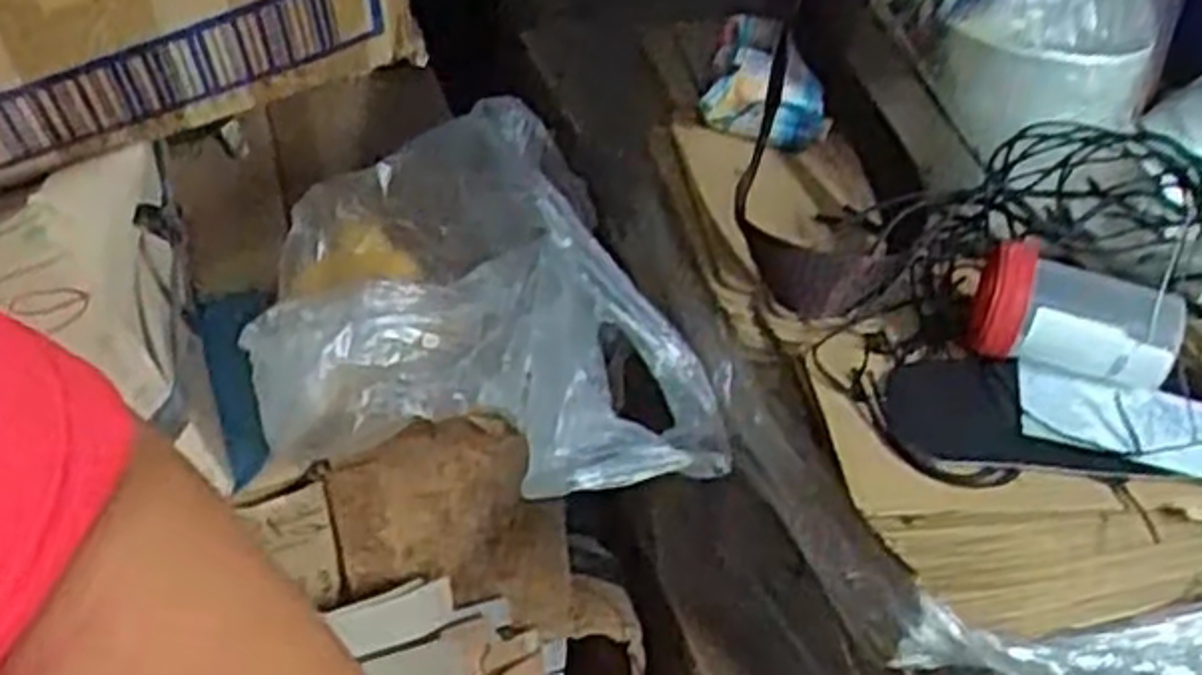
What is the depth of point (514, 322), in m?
0.45
